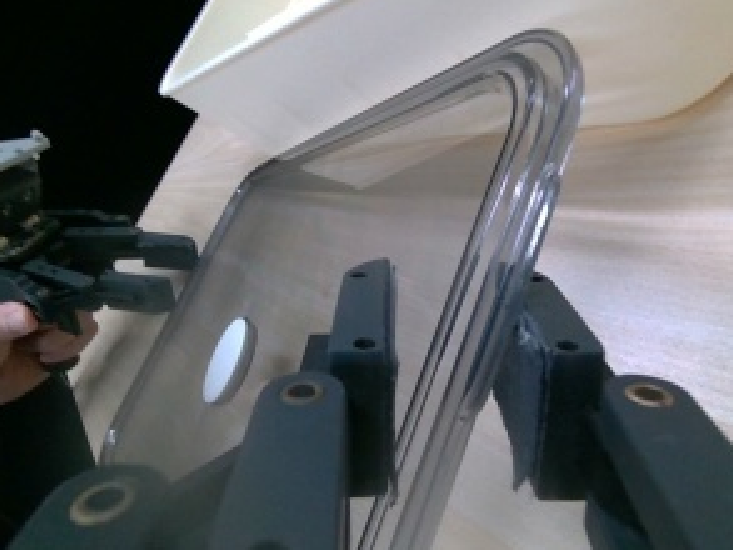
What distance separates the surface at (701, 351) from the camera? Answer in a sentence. The surface at (701, 351) sits 11.2cm from the camera.
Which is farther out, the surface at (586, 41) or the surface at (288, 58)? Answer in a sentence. Checking the surface at (586, 41) against the surface at (288, 58), the farther from the camera turns out to be the surface at (288, 58).
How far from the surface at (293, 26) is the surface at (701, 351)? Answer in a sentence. The 3D distance between the surface at (701, 351) and the surface at (293, 26) comes to 14.4cm.
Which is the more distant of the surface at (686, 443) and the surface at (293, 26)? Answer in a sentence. Between the surface at (293, 26) and the surface at (686, 443), the one that lies farther from the camera is the surface at (293, 26).
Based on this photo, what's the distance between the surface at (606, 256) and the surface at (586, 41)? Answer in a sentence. As the crow flies, the surface at (606, 256) to the surface at (586, 41) is 5.5cm.
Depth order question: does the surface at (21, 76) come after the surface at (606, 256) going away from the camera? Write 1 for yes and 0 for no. 1
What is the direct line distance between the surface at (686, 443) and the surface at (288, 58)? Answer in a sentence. In the real scene, the surface at (686, 443) and the surface at (288, 58) are separated by 17.6cm, point to point.
